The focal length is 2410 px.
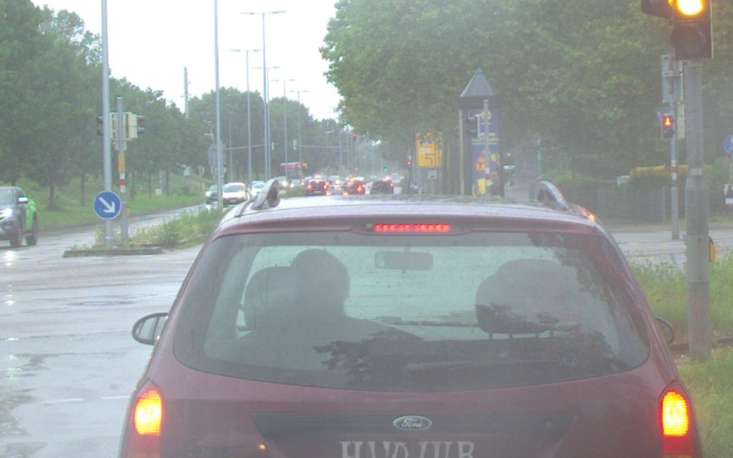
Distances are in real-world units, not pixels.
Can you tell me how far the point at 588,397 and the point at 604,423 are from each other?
0.30 ft

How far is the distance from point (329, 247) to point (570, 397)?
0.74 metres

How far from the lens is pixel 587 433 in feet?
20.1

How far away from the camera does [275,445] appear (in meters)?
6.12

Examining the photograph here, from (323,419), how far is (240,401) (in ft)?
0.71

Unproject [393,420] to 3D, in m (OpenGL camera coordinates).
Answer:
(0.07, -0.48, -6.13)

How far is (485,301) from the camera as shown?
6179 millimetres

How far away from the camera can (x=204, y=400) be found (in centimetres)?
608

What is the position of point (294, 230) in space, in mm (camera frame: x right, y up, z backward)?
(-185, -2, -6171)

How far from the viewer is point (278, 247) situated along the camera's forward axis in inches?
248

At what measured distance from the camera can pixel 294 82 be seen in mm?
6154

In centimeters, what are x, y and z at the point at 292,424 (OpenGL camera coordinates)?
(-19, -49, -610)

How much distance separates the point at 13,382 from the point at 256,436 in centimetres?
64

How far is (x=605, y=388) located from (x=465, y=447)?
15.3 inches

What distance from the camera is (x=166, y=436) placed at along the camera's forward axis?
22.3ft

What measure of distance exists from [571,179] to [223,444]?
1109mm

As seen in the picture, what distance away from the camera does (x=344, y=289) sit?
6.13 m

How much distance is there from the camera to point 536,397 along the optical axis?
19.9 ft
